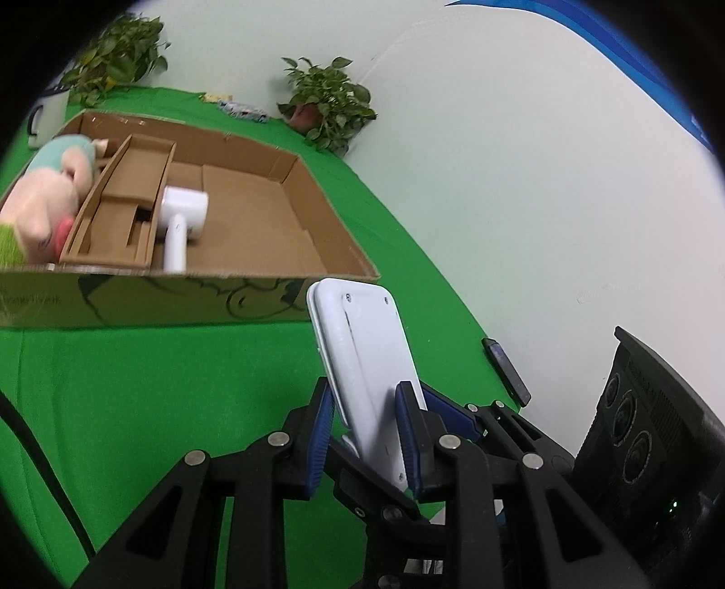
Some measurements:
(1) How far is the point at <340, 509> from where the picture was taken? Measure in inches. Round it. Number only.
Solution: 8
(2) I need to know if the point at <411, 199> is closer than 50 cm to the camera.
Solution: no
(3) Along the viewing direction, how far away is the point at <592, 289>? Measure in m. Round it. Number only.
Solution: 0.48
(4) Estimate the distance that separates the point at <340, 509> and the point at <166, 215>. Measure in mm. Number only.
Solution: 332
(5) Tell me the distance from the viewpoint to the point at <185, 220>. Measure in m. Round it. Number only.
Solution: 0.24
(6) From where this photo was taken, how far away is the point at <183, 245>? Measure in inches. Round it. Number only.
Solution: 9
